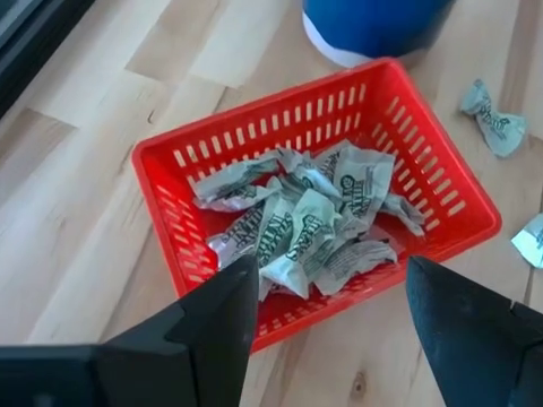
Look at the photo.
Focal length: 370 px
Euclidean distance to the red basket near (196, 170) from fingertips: 12.8 centimetres.
